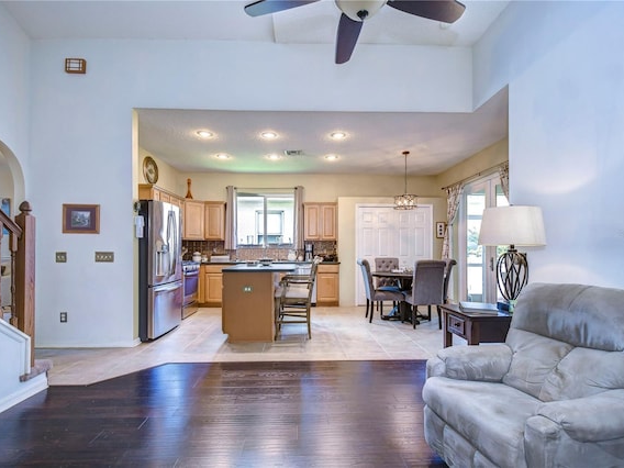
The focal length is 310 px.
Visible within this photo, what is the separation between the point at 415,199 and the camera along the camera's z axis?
5.74 metres

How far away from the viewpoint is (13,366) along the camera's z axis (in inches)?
91.4

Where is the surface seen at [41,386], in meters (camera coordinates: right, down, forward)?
(-2.25, 1.26, 2.53)

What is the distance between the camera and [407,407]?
7.66 ft

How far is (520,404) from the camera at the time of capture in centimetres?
153

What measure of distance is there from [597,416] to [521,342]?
717 mm

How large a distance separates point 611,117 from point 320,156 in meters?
3.86

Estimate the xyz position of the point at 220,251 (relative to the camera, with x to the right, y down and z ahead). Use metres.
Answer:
(-1.98, 0.36, 6.62)

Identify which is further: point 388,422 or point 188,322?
point 188,322

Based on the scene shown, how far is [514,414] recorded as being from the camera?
55.7 inches

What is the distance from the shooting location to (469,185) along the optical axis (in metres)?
5.41

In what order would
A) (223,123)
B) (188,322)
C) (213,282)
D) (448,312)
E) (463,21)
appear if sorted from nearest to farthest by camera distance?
(448,312), (463,21), (223,123), (188,322), (213,282)

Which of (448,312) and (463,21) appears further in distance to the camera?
(463,21)

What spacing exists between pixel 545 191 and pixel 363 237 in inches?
151

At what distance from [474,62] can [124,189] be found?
433 cm

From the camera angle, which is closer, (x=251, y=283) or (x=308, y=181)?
(x=251, y=283)

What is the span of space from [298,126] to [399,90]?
130cm

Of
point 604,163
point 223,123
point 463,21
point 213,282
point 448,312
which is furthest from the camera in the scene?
point 213,282

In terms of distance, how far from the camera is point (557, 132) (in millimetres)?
2417

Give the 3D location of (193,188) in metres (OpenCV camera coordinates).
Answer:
(-2.51, -0.97, 6.54)

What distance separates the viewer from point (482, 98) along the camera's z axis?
346 centimetres

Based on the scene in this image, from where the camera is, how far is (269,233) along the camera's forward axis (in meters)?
6.78

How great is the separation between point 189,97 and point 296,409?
11.2 feet
